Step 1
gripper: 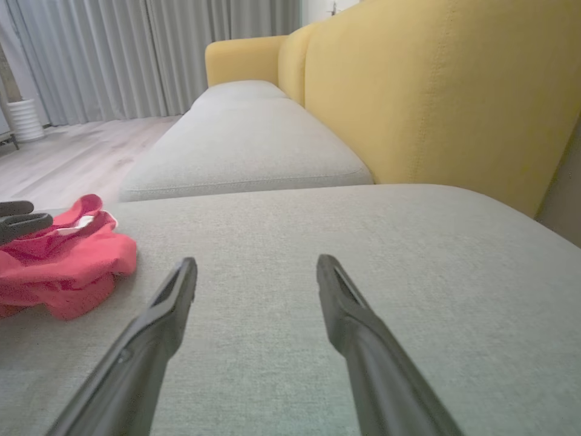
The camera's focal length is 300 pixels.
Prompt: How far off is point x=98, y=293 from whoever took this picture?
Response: Somewhere near 21.2cm.

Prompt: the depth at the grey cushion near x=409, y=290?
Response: Approximately 24.7cm.

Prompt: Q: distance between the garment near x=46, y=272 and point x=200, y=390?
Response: Best guess: 13.3cm.

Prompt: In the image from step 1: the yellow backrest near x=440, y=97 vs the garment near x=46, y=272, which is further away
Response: I think the yellow backrest.

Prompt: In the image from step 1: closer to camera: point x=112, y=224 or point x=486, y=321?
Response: Point x=486, y=321, it seems.

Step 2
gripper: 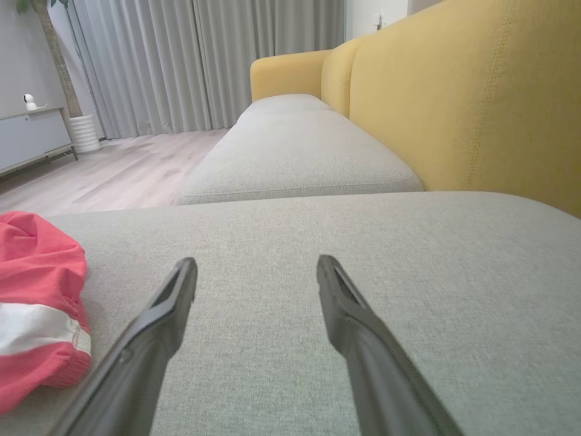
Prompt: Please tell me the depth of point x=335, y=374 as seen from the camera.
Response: Looks like 18.9cm.

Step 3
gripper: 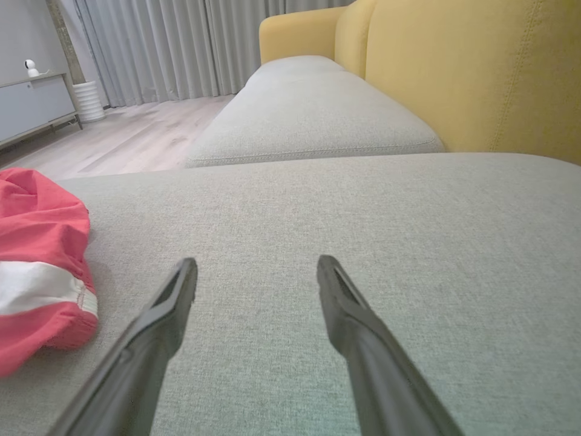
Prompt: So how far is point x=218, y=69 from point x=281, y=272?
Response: Approximately 379.5cm.

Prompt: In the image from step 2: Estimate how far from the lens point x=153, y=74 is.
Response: Around 345.1cm.

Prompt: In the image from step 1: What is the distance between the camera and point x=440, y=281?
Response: I'd say 25.9cm.

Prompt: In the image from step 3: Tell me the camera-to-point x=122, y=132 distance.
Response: Roughly 236.5cm.

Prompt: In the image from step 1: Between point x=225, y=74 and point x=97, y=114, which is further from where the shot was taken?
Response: I'd go with point x=97, y=114.

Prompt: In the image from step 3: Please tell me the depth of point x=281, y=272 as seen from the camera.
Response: It's roughly 22.2cm from the lens.

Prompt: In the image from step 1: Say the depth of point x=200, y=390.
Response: 16.6cm, roughly.

